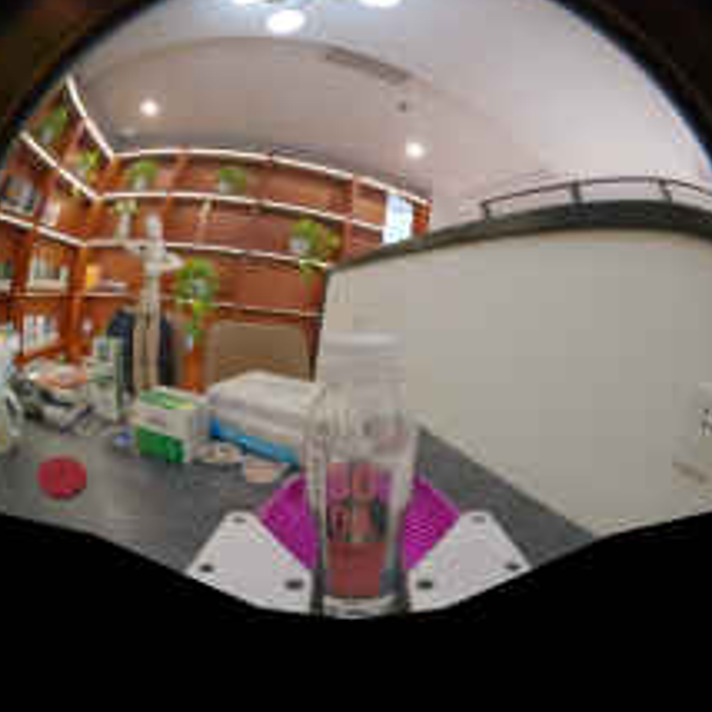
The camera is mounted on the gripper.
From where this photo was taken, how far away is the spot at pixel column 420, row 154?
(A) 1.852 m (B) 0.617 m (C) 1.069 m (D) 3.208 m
A
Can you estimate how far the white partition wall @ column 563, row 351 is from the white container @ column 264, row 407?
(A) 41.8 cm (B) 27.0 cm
A
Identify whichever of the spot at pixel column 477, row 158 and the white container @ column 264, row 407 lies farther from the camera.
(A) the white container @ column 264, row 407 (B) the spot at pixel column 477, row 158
B
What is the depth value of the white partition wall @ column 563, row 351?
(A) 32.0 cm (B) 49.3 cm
A
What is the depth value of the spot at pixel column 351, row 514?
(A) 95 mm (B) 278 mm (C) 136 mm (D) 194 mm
A
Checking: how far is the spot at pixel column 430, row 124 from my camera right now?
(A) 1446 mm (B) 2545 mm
A
